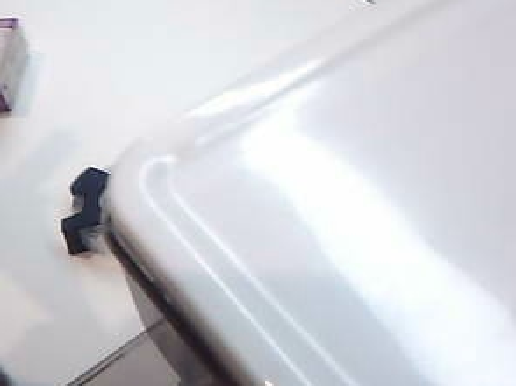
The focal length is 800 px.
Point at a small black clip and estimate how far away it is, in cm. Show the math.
Location: (83, 220)
Endpoints: (73, 252), (95, 169)
Size in the image = √((95 - 73)² + (252 - 169)²) = 86 px
Real size ≈ 4.0 cm
Depth = focal length × real size / size in the image = 800 × 4.0 / 86 = 37.2 cm
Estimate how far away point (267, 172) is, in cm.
17.2
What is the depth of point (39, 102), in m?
0.439
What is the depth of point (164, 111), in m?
0.419
